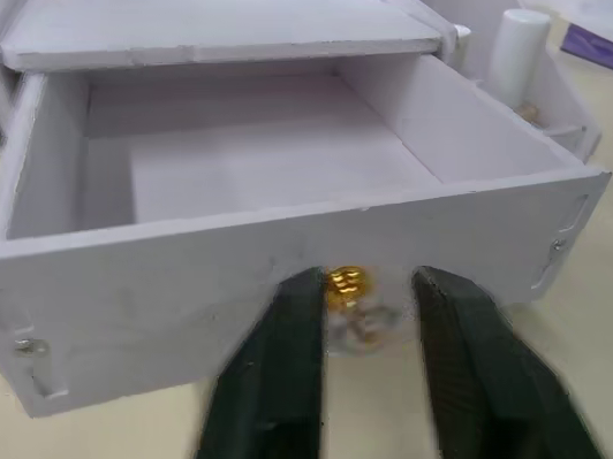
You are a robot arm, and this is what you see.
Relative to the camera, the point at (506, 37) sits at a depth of 22.4 centimetres.
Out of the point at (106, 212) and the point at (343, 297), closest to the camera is the point at (343, 297).
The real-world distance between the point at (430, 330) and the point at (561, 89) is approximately 23.3 centimetres.
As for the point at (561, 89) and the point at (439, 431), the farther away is the point at (561, 89).
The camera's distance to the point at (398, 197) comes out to 9.7 centimetres.
